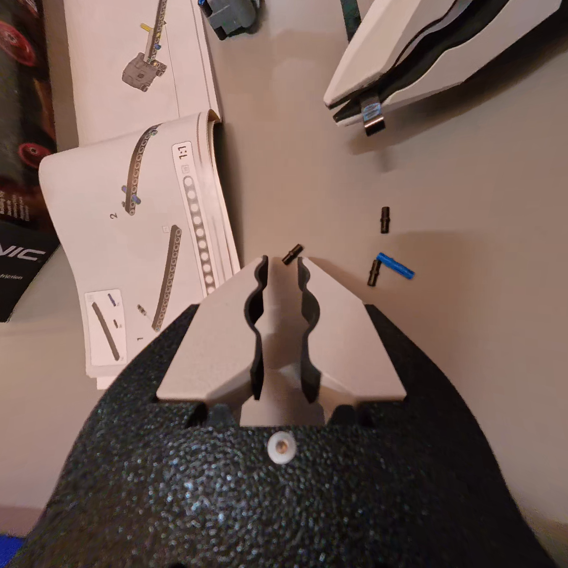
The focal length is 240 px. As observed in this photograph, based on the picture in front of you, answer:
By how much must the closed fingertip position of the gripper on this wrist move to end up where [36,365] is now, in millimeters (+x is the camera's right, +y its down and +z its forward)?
(-201, 80, 40)

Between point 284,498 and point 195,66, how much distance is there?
0.869 feet

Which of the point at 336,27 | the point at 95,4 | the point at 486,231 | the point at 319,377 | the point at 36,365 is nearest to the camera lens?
the point at 319,377

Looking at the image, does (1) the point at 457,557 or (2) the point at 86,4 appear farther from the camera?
(2) the point at 86,4

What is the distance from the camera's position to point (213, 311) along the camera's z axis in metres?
0.092

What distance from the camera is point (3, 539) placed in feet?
0.586

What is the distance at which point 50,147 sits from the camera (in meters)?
0.204

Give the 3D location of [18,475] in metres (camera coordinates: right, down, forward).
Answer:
(-0.208, 0.150, 0.186)

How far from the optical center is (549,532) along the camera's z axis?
0.398 feet

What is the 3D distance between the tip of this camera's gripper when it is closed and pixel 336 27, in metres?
0.174

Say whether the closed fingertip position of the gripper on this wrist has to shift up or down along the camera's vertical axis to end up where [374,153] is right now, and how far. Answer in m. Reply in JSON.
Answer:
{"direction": "up", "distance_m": 0.072}

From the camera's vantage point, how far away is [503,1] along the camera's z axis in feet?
0.318

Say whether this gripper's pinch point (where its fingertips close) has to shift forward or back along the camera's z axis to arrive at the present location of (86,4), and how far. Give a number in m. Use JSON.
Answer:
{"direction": "forward", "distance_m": 0.064}

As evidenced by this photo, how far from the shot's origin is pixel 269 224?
16.7 cm

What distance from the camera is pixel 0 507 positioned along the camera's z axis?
187 millimetres

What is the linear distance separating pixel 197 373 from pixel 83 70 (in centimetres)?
29.8

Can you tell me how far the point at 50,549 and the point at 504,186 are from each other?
0.221 meters

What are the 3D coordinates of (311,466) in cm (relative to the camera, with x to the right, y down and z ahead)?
(0.5, 3.6, 4.7)

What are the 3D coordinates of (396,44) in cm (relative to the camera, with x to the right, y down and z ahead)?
(4.5, -9.5, 9.5)

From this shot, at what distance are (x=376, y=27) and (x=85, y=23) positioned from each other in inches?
11.06

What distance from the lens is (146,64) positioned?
0.198 meters

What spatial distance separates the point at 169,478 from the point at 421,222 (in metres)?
0.166

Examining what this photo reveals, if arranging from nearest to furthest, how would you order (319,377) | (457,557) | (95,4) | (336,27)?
(457,557), (319,377), (336,27), (95,4)

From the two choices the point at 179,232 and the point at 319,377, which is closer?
the point at 319,377

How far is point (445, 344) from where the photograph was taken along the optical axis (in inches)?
5.46

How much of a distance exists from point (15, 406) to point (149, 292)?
0.152 m

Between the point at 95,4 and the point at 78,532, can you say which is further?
the point at 95,4
